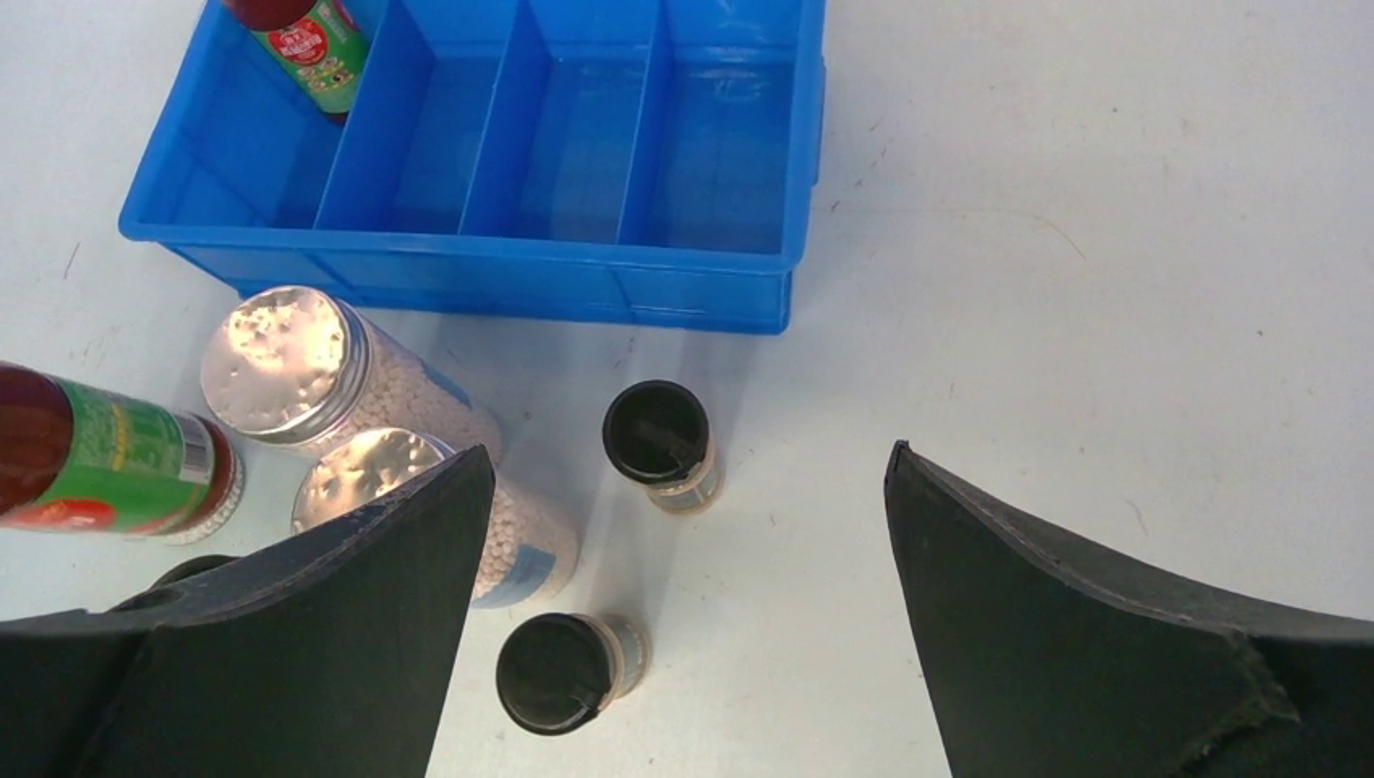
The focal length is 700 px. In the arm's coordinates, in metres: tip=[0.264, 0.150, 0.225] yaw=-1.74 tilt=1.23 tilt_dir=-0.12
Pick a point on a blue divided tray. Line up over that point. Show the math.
Blue divided tray: pixel (559, 174)
Spot straight below the gripper: (743, 563)
Offset right in the picture ≈ -0.107 m
Offset up in the picture ≈ 0.233 m
Picture right, in the arm's axes = (cos(yaw), sin(yaw)) = (cos(-1.74), sin(-1.74)) = (-0.168, -0.986)
Picture up, in the arm's axes = (-sin(yaw), cos(yaw)) = (0.986, -0.168)
Move = offset right × picture right + offset up × picture up = -0.107 × (-0.168, -0.986) + 0.233 × (0.986, -0.168) = (0.248, 0.066) m
Target = tip + move = (0.264, 0.150) + (0.248, 0.066) = (0.512, 0.216) m
Distance to move = √(0.248² + 0.066²) = 0.257 m
Lined up already (within 0.02 m)? 0.257 ≥ 0.02, so no
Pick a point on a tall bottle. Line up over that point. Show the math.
Tall bottle: pixel (117, 465)
Spot straight below the gripper: (743, 563)
Offset right in the picture ≈ -0.280 m
Offset up in the picture ≈ 0.037 m
Picture right, in the arm's axes = (cos(yaw), sin(yaw)) = (cos(-1.74), sin(-1.74)) = (-0.168, -0.986)
Picture up, in the arm's axes = (-sin(yaw), cos(yaw)) = (0.986, -0.168)
Move = offset right × picture right + offset up × picture up = -0.280 × (-0.168, -0.986) + 0.037 × (0.986, -0.168) = (0.084, 0.270) m
Target = tip + move = (0.264, 0.150) + (0.084, 0.270) = (0.348, 0.420) m
Distance to move = √(0.084² + 0.270²) = 0.283 m
Lined up already (within 0.02 m)? 0.283 ≥ 0.02, so no
